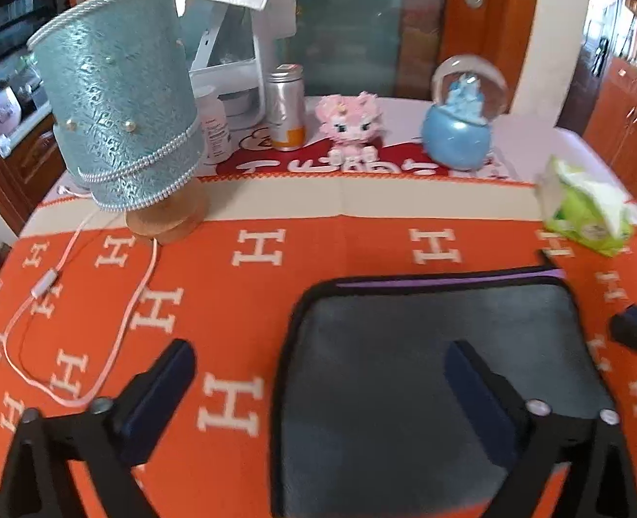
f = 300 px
The distance between the camera and pixel x=381, y=439 comes out to 6.7 inches.
Between pixel x=495, y=259 and pixel x=275, y=163, the nearer to the camera turns out to be pixel x=495, y=259.
From where the picture was taken, pixel x=290, y=434 is about 6.7 inches away.
In the depth comparison of pixel x=558, y=129 and pixel x=206, y=392, the closer one is pixel x=206, y=392.
The estimated distance from pixel x=296, y=408 to pixel x=558, y=129 is 31.3 inches.
The range from the camera to pixel x=296, y=408 is 7.2 inches.
The segment joining pixel x=206, y=392 and pixel x=495, y=259 has a length of 11.6 inches.
